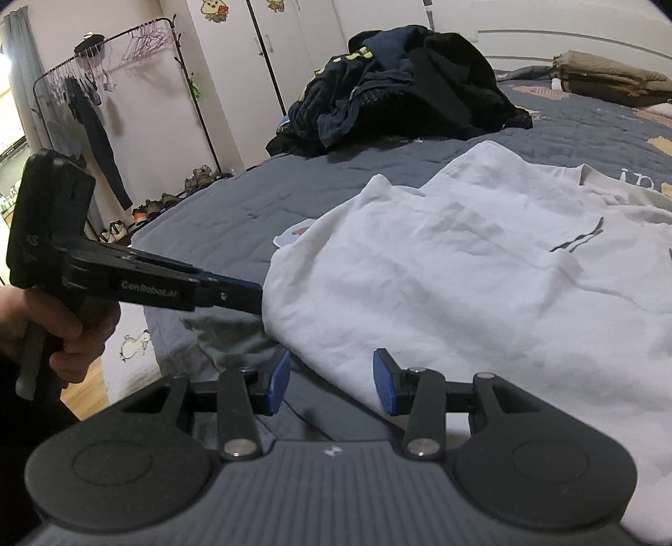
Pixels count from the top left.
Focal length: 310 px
**How far away does the spot at [302, 339] sit from the point where this was shot? Reply in plain English.**
Roughly 20.0cm from the viewpoint.

**Roughly how much farther back than the spot at [516, 277] is the spot at [385, 157]? Reply in plain English.**
About 29.6cm further away.

**Camera-wise, the spot at [142, 119] or the spot at [500, 199], which is closer? Reply in plain English.**
The nearer one is the spot at [500, 199].

